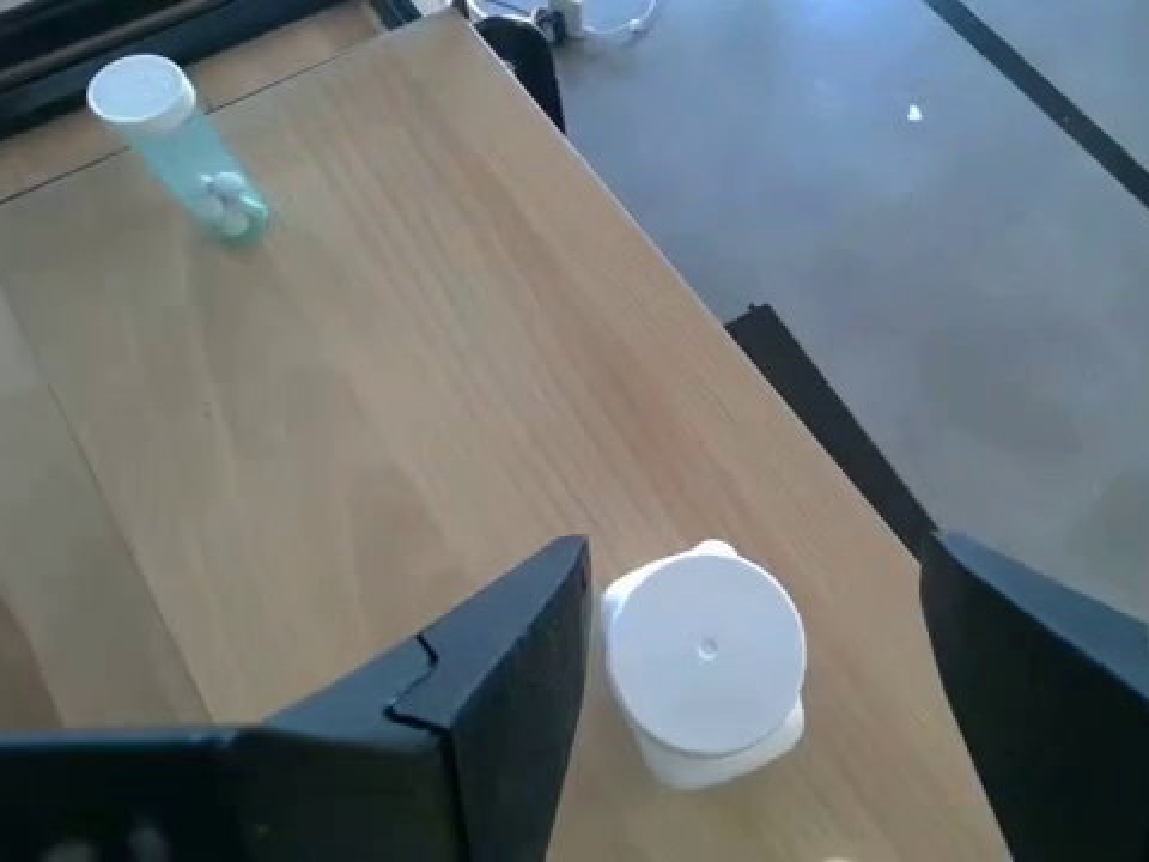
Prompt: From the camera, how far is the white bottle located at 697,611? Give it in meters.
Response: 0.154 meters

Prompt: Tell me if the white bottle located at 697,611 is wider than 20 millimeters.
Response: yes

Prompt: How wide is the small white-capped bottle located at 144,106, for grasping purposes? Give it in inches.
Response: 0.9 inches

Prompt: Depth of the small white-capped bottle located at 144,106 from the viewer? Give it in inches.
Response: 8.6 inches

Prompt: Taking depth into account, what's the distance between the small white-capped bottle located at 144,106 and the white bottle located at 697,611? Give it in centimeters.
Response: 21.3 centimeters

